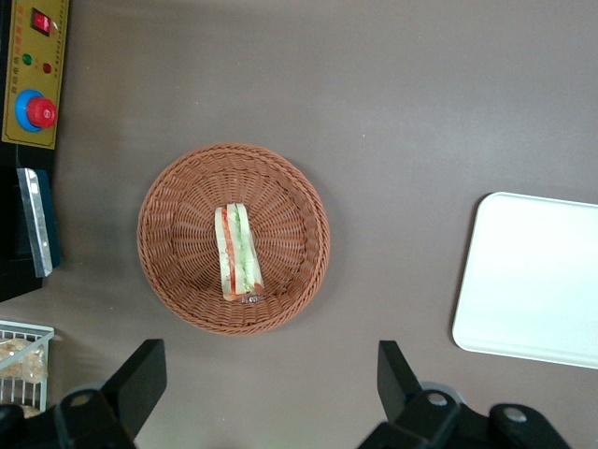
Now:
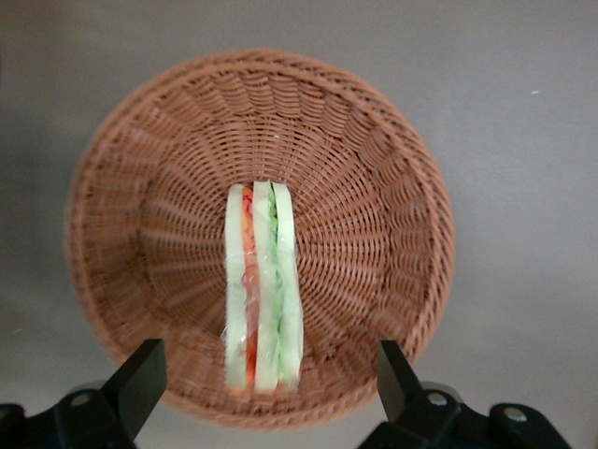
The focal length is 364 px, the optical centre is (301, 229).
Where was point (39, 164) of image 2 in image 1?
[115, 213]
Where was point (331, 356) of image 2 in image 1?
[284, 292]
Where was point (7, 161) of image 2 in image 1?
[98, 214]
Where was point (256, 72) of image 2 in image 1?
[218, 153]
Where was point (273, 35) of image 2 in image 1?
[226, 129]
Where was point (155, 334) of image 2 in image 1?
[188, 294]
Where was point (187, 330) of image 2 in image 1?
[204, 291]
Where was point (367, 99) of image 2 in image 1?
[272, 158]
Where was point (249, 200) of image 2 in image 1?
[225, 214]
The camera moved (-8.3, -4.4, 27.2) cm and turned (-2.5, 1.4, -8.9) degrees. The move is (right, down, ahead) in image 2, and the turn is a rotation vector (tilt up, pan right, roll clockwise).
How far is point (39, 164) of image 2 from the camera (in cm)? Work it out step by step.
In image 1: (115, 213)
Lens distortion: small
With the camera's turn undone = (115, 213) rotated by (2.5, -1.4, 8.9) degrees = (109, 167)
Shift in x = 109 − 39 = 70 px
Pixels from centre = 109 − 301 = -192 px
Depth = (focal length × move right − pixels from centre × move ahead) / shift = (364 × (-8.3) − (-192) × 27.2) / 70 = (-3021.2 − (-5222.4)) / 70 = 2201.2 / 70 = 31.4 cm
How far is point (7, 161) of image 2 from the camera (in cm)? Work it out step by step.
In image 1: (98, 214)
Lens distortion: small
With the camera's turn undone = (98, 214) rotated by (2.5, -1.4, 8.9) degrees = (91, 165)
Shift in x = 91 − 7 = 84 px
Pixels from centre = 91 − 301 = -210 px
Depth = (focal length × move right − pixels from centre × move ahead) / shift = (364 × (-8.3) − (-210) × 27.2) / 84 = (-3021.2 − (-5712)) / 84 = 2690.8 / 84 = 32.0 cm
